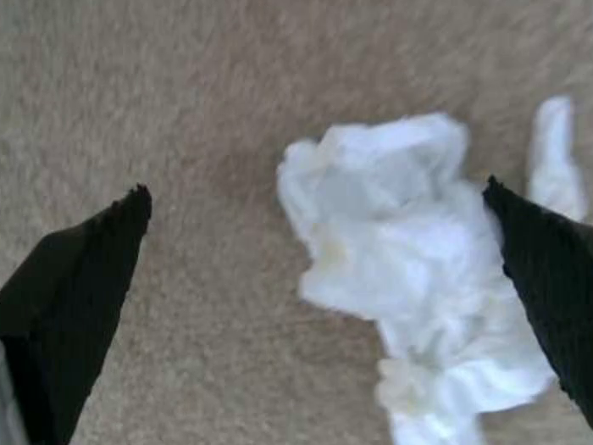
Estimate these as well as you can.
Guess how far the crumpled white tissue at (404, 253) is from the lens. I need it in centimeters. approximately 12.6 centimeters
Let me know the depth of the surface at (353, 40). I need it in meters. approximately 0.139 meters
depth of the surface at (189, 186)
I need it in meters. approximately 0.144 meters
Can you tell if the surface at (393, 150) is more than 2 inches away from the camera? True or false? true
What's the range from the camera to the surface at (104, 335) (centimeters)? approximately 9.7 centimeters
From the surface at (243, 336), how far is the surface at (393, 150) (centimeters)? approximately 7.0 centimeters
